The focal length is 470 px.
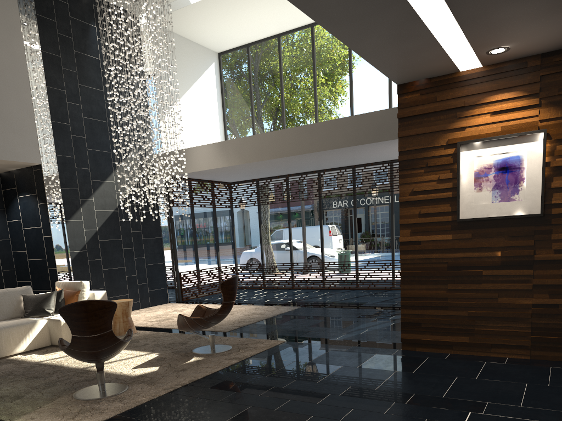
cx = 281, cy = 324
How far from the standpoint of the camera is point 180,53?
1071 centimetres

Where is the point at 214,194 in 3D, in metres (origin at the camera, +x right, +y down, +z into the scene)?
(-1.66, -3.24, 11.85)

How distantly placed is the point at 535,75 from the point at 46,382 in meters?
5.55

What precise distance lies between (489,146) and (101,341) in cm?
402

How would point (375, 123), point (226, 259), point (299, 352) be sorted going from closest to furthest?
1. point (299, 352)
2. point (375, 123)
3. point (226, 259)

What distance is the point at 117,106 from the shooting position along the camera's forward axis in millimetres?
8274

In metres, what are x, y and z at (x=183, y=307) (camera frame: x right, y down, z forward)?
(-2.02, -0.34, 9.84)

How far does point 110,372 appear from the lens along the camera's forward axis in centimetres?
515

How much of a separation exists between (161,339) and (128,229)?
3874mm

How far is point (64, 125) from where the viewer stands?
835 cm

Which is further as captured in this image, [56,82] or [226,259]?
[226,259]

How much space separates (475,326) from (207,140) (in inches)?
353

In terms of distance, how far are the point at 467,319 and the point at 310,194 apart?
23.2 ft

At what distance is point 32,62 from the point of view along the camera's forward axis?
782cm

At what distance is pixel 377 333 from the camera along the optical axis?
6290 mm

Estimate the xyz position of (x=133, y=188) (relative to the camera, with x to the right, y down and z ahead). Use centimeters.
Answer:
(-274, -252, 878)

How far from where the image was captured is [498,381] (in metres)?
4.10

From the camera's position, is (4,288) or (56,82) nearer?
(56,82)

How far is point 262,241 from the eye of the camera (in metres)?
12.2

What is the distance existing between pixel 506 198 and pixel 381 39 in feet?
6.24

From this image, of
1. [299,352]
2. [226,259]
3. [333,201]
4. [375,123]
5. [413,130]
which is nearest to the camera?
[413,130]

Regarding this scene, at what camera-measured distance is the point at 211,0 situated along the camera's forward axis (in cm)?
920

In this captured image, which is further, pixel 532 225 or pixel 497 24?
pixel 532 225
